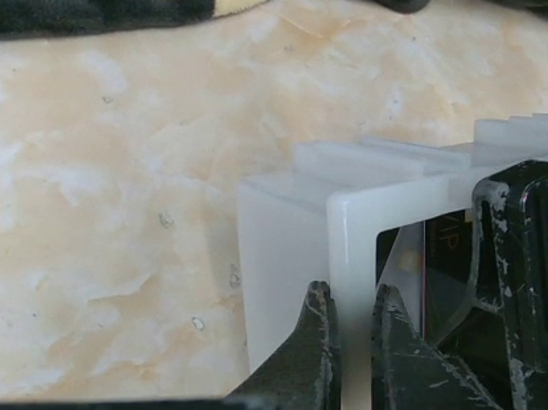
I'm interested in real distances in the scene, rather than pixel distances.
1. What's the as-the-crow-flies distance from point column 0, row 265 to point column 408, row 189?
Roughly 17 cm
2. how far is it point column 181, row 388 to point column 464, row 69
Roughly 26 cm
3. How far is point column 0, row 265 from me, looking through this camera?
Roughly 23 cm
